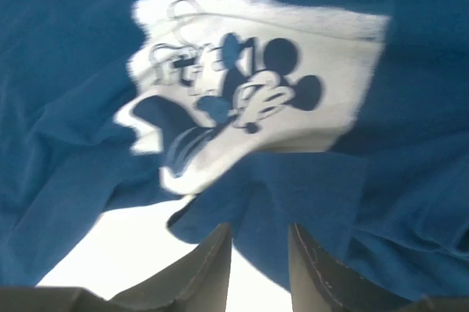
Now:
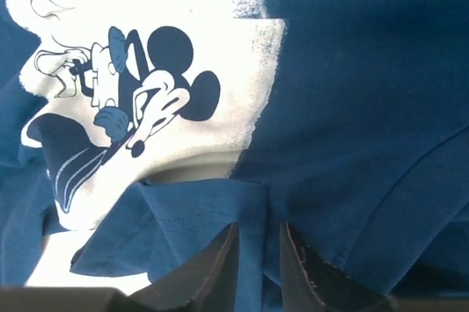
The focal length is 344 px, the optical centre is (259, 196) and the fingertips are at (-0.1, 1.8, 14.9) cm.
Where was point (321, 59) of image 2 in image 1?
[407, 75]
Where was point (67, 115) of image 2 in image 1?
[172, 99]
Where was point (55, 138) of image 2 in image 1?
[171, 115]
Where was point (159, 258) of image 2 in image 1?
[252, 221]
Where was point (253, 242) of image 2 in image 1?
[351, 204]
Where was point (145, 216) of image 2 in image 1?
[244, 184]
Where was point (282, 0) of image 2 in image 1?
[397, 30]
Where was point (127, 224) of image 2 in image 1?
[229, 190]
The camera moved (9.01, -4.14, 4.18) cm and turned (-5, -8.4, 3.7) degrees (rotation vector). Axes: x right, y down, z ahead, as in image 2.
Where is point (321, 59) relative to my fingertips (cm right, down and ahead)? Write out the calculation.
Same point in image 1: (407, 75)
Lens distortion: small
Corrected for the turn = (407, 75) rotated by (5, 8.4, -3.7) degrees = (468, 16)
Disparity in x = 468 - 321 = 147 px
Pixels from centre = 468 - 259 = 209 px
Depth = (focal length × move right - pixels from centre × move ahead) / disparity = (344 × 9.01 - 209 × 4.18) / 147 = (3099.44 - 873.62) / 147 = 2225.82 / 147 = 15.1 cm
Right of the camera = (x - centre x) × depth / focal length = (321 - 259) × 15.1 / 344 = 2.7 cm
Down from the camera = (y - centre y) × depth / focal length = (59 - 196) × 15.1 / 344 = -6.0 cm
Offset = (right, down, depth) - fingertips = (2.7, -6.0, 15.1) - (-0.1, 1.8, 14.9) = (2.8, -7.8, 0.2) cm
Between the fingers? no
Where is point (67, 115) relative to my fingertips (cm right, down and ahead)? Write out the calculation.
Same point in image 1: (172, 99)
Lens distortion: small
Corrected for the turn = (172, 99) rotated by (5, 8.4, -3.7) degrees = (215, 73)
Disparity in x = 215 - 67 = 148 px
Pixels from centre = 215 - 259 = -44 px
Depth = (focal length × move right - pixels from centre × move ahead) / disparity = (344 × 9.01 - (-44) × 4.18) / 148 = (3099.44 - (-183.92)) / 148 = 3283.36 / 148 = 22.2 cm
Right of the camera = (x - centre x) × depth / focal length = (67 - 259) × 22.2 / 344 = -12.4 cm
Down from the camera = (y - centre y) × depth / focal length = (115 - 196) × 22.2 / 344 = -5.2 cm
Offset = (right, down, depth) - fingertips = (-12.4, -5.2, 22.2) - (-0.1, 1.8, 14.9) = (-12.3, -7.0, 7.3) cm
Between the fingers? no
